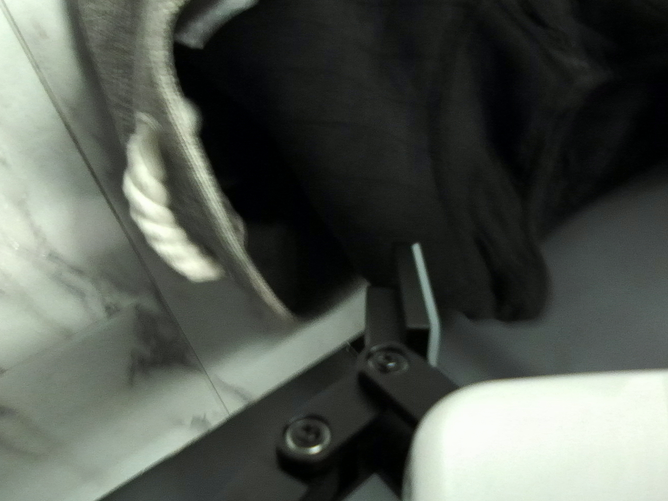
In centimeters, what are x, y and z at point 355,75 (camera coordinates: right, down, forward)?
(0.8, -6.8, 20.9)

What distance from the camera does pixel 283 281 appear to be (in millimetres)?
288

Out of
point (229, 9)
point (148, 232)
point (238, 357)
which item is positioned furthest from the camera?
point (238, 357)

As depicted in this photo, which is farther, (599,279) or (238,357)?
(599,279)

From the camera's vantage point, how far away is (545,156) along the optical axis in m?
0.244

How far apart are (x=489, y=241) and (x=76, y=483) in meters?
0.363

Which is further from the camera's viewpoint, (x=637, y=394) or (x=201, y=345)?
(x=201, y=345)

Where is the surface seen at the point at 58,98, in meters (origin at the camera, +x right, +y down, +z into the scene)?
(-0.142, -0.079, 0.279)

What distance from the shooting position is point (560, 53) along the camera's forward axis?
226 mm

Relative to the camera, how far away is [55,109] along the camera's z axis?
28.1 centimetres

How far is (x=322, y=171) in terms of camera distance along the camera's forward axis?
20.3cm

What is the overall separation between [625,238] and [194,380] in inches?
18.61

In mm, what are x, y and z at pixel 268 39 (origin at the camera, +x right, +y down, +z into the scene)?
(-25, -80, 205)

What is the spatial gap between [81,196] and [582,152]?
28.1 cm

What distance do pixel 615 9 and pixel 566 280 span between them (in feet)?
1.181

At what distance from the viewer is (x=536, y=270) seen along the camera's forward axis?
0.809 feet

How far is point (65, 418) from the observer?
376 millimetres

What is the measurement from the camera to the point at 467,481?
0.217ft

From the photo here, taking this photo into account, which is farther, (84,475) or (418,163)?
(84,475)

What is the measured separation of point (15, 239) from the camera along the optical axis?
0.301 m

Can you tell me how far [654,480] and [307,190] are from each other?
16.4cm

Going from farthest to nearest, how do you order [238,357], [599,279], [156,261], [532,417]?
[599,279]
[238,357]
[156,261]
[532,417]

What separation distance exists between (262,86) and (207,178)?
0.043 meters
